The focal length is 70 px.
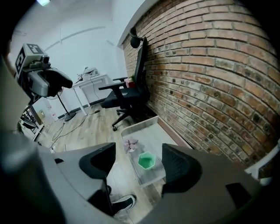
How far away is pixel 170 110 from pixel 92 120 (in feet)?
4.724

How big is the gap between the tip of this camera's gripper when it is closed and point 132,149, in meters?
0.256

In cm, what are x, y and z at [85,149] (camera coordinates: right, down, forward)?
(-5.3, 3.9, 5.1)

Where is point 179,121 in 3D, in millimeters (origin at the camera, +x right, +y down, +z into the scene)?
(420, 106, 625)

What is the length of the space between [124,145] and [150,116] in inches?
32.99

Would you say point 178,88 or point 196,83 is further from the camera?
point 178,88

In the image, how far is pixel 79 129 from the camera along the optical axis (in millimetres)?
1041

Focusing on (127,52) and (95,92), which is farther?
(95,92)

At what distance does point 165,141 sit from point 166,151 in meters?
0.352

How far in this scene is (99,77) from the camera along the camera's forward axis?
114.5 cm

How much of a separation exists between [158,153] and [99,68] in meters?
2.097

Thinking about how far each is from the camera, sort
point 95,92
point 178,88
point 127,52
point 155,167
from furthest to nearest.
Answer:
point 95,92 → point 127,52 → point 178,88 → point 155,167

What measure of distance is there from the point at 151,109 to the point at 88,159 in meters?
1.101

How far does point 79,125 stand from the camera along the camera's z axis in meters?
1.126

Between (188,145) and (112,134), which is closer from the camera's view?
(188,145)

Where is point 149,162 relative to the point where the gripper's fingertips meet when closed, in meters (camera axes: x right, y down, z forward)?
(0.061, 0.202, 0.177)

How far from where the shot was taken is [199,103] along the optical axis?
0.383m

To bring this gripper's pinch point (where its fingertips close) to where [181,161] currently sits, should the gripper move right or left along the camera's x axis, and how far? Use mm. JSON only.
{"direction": "right", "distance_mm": 47}

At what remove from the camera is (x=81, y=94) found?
61.41 inches

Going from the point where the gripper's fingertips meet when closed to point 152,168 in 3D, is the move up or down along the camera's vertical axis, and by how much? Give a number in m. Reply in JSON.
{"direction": "down", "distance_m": 0.223}

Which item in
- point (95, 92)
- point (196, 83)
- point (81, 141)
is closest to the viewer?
point (196, 83)

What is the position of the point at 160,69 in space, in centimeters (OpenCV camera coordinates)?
(22.8, -43.8, 61.8)

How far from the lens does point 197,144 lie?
0.462 m

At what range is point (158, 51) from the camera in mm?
521

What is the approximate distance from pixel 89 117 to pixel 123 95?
3.809ft

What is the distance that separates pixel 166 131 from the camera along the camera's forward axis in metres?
0.418

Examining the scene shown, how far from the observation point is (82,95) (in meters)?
1.583
